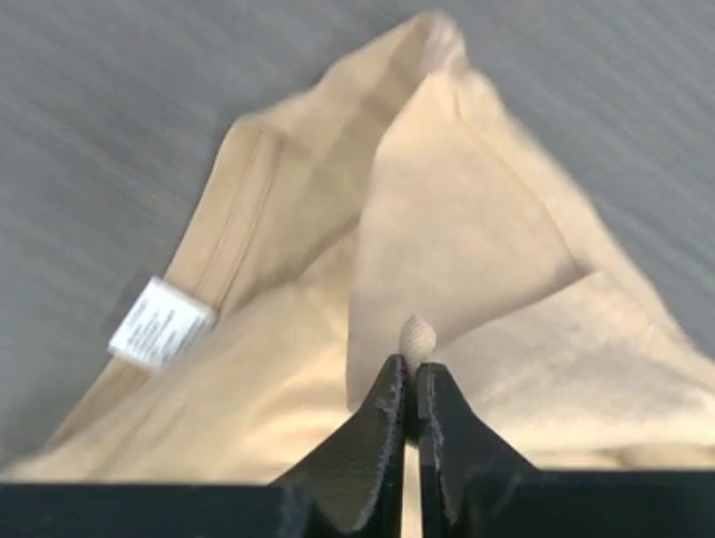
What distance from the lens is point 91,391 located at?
270 millimetres

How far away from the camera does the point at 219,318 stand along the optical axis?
284 millimetres

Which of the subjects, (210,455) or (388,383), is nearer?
(388,383)

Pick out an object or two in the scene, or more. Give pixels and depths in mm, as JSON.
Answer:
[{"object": "tan t-shirt", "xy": [465, 224], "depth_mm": 306}, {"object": "white label", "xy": [157, 321], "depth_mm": 277}]

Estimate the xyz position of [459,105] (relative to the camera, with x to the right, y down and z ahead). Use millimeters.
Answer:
(47, -75, 306)

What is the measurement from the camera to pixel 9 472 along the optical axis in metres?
0.261

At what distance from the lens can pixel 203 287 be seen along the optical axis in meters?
0.282

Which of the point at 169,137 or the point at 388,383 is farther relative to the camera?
the point at 169,137

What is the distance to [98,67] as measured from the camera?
27.6 cm

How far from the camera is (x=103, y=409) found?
27.1 cm

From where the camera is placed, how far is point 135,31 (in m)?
0.280

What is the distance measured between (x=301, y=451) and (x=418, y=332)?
149 mm

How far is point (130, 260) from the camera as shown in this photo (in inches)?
10.88

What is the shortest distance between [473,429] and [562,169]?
0.818 feet

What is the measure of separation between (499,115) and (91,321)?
197 mm

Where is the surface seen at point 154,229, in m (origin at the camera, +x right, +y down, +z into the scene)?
(-0.080, -0.015, 0.279)

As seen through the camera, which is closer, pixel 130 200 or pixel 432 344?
pixel 432 344

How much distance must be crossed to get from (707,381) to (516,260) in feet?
0.429
